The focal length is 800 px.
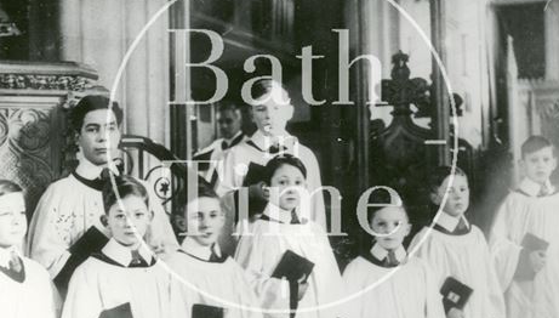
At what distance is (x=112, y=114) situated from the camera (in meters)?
2.66

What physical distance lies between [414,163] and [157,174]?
840mm

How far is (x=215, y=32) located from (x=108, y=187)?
622 millimetres

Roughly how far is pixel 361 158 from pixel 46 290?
1.12 m

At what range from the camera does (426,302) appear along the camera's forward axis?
8.25ft

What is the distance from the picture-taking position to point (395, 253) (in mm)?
2527

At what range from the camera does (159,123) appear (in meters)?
2.65

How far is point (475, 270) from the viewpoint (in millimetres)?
2517

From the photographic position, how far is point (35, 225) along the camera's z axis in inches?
105

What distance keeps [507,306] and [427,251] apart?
30cm

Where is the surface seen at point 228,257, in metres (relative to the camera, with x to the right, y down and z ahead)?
(-0.16, 0.32, 2.55)

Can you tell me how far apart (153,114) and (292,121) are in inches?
18.4

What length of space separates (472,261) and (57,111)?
145 cm

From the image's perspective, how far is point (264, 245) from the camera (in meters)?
2.54

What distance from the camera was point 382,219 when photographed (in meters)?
2.54

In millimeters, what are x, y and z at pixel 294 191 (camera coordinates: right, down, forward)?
(47, 103, 2563)

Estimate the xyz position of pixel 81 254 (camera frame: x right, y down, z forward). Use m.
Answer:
(-0.65, 0.31, 2.61)

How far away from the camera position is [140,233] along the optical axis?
260cm
